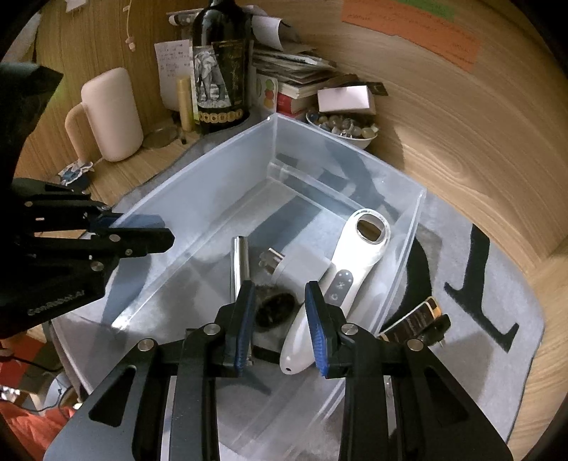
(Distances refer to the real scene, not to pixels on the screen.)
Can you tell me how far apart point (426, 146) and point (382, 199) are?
185 millimetres

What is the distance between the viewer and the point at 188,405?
0.04 metres

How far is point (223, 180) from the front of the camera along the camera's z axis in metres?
0.18

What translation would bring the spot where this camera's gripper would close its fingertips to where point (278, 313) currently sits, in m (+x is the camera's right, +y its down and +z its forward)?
(-0.001, 0.021, 0.025)

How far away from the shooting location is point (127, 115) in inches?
9.26

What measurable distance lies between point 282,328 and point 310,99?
290 mm

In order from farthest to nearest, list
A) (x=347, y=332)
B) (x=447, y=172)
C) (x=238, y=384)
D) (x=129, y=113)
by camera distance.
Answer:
(x=447, y=172), (x=129, y=113), (x=238, y=384), (x=347, y=332)

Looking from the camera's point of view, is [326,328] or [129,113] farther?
[129,113]

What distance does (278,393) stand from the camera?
0.416ft

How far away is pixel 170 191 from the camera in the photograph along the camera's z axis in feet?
0.45

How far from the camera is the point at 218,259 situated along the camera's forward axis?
0.18 metres

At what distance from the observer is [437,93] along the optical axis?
0.20 meters

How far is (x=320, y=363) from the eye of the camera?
0.07 meters

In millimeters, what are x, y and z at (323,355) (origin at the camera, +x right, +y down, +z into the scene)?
(16, 43, 69)

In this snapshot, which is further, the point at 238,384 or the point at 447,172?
the point at 447,172

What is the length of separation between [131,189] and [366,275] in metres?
0.29

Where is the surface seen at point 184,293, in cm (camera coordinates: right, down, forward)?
(-7.7, 4.7, 16.4)

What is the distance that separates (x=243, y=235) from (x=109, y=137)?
0.27m

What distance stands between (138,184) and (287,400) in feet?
0.97

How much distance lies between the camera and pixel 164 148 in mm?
299

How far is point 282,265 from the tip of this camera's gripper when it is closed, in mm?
24

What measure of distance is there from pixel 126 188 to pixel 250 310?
265mm

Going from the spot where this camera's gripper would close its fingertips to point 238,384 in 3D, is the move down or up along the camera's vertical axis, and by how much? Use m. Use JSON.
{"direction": "down", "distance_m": 0.070}

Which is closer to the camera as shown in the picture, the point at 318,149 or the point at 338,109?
the point at 318,149

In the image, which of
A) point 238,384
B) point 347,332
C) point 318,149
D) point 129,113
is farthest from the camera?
point 129,113

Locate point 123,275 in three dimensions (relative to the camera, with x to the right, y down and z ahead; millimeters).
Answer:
(-142, 36, 162)

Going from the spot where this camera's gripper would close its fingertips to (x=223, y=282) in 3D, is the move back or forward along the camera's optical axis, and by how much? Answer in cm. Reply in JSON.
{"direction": "forward", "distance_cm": 4.4}
